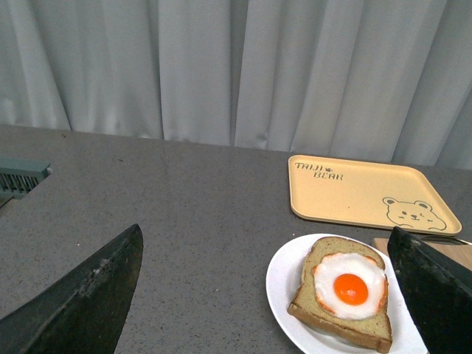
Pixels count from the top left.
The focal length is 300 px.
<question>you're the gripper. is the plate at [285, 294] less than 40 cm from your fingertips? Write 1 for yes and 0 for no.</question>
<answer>1</answer>
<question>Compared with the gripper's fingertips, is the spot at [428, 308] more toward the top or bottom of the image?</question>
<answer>bottom</answer>
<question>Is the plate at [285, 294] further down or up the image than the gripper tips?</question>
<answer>down</answer>
